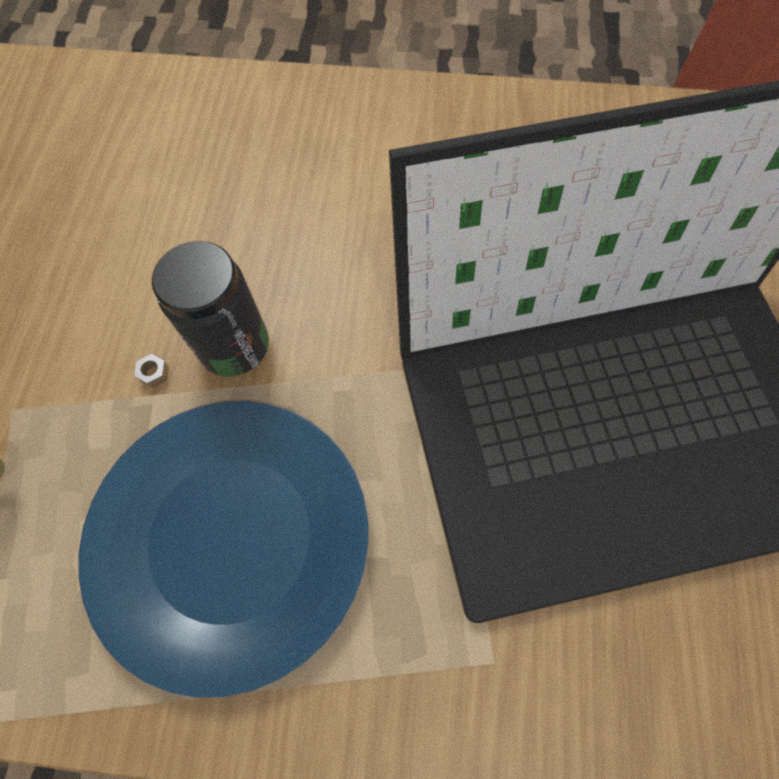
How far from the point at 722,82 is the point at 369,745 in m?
1.416

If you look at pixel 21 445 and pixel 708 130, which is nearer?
pixel 708 130

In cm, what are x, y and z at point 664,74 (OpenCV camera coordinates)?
(75.8, -86.8, 161.3)

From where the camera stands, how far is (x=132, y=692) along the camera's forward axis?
456 millimetres

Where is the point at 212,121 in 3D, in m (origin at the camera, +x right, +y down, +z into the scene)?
(-0.206, -0.312, 0.681)

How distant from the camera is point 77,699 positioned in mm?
455

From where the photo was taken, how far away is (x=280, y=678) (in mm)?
442

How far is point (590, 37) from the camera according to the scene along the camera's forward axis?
65.80 inches

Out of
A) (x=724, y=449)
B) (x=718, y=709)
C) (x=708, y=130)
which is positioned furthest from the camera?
(x=724, y=449)

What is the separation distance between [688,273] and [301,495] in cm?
39.9

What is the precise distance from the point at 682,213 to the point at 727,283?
0.452ft

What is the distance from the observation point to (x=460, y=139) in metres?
0.367

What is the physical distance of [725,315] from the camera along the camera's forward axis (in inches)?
22.11

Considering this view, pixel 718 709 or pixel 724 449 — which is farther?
pixel 724 449

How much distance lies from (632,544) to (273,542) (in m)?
0.298

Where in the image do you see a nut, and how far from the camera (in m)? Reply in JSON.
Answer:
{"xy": [146, 365], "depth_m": 0.556}

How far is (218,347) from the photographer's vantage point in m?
0.495

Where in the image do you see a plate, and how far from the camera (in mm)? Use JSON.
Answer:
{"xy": [223, 549], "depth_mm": 492}

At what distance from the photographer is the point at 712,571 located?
1.593 ft
